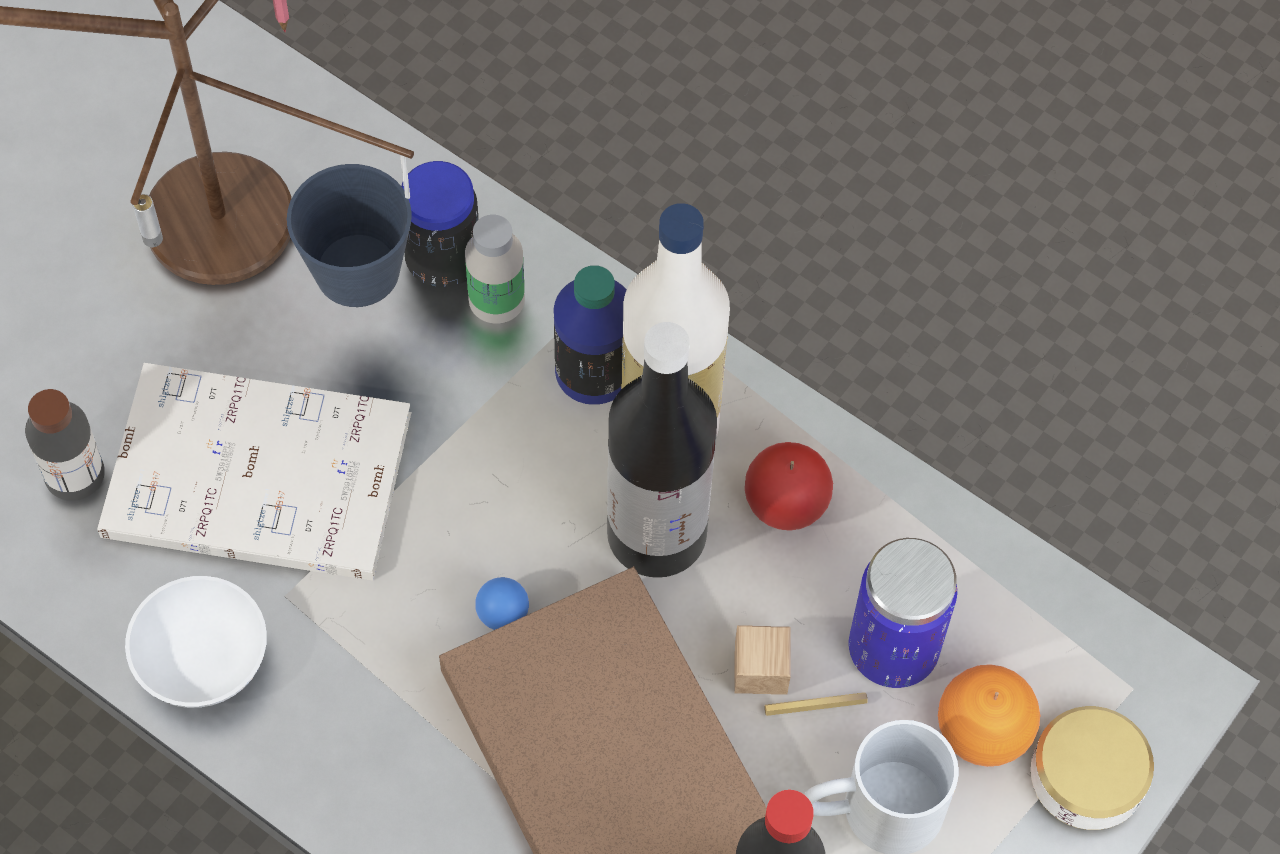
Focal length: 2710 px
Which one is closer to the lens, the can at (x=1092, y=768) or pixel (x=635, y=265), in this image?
I'd say the can at (x=1092, y=768).
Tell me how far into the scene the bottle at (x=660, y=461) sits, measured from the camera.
That's 1.9 metres.
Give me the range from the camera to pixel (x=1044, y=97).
Roughly 3.1 metres from the viewpoint.
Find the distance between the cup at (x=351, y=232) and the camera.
I'd estimate 2.1 metres.
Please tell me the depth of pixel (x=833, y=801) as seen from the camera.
Roughly 1.9 metres from the viewpoint.
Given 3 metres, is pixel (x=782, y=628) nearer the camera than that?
yes
